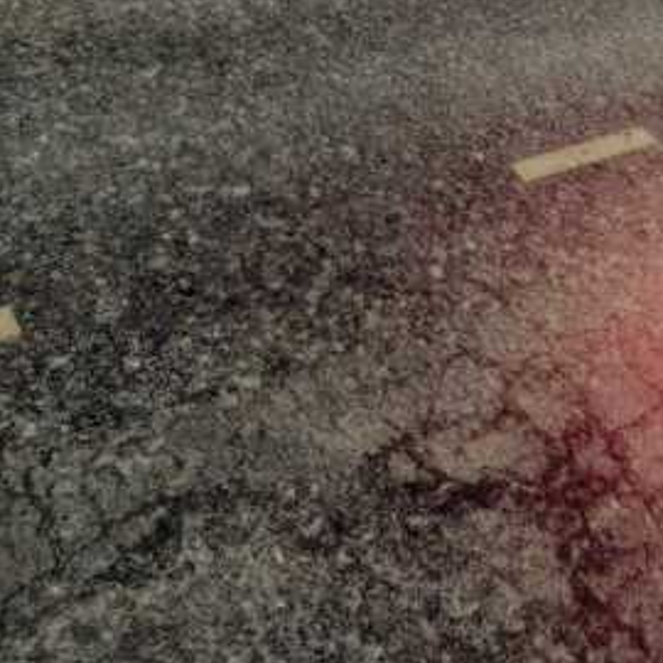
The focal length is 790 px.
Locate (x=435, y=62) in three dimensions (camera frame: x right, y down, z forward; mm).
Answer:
(781, -2021, 6019)

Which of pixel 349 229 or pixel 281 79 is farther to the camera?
pixel 281 79

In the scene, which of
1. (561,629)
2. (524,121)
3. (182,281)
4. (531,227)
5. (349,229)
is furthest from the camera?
(524,121)

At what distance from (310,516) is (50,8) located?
3766 millimetres

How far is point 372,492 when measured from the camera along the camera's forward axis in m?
3.79

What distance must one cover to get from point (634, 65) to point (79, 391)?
5.58 meters

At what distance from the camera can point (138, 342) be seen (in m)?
3.86

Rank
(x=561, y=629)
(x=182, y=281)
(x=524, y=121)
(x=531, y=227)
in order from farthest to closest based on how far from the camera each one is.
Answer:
(x=524, y=121) > (x=531, y=227) > (x=182, y=281) > (x=561, y=629)

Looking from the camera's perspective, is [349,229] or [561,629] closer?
[561,629]

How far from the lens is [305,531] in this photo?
3580 millimetres

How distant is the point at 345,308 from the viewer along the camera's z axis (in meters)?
4.38

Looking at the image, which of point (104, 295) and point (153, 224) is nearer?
point (104, 295)

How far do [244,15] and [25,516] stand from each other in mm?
3965

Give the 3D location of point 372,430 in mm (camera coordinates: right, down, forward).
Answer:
(201, 511, 3986)

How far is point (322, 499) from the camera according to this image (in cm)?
369

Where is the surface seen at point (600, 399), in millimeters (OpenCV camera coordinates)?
(1551, 399, 4589)

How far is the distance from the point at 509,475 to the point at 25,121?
10.9 feet

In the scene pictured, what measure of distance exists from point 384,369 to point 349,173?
145 cm

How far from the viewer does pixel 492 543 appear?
3856mm

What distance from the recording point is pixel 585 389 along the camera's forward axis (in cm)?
459

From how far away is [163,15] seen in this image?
543 centimetres

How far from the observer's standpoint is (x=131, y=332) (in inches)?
153

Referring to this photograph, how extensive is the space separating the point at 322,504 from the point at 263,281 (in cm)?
130
